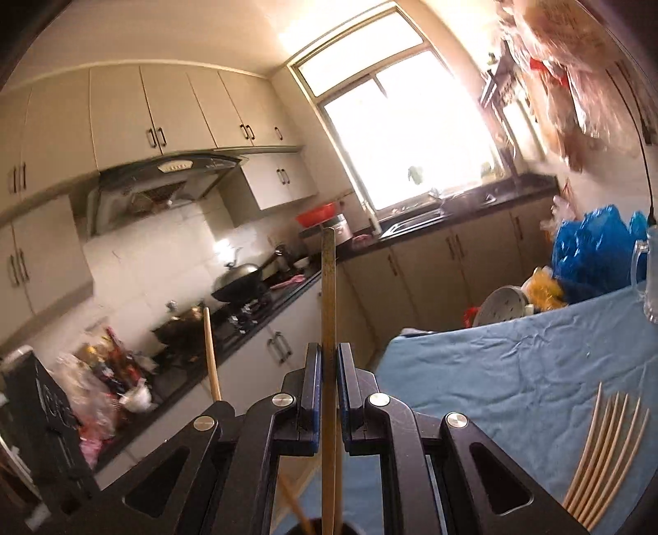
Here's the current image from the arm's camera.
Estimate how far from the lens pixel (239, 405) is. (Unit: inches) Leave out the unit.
33.8
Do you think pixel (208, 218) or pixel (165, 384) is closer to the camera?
pixel (165, 384)
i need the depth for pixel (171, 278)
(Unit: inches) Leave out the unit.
49.3
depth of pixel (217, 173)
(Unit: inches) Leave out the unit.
47.7
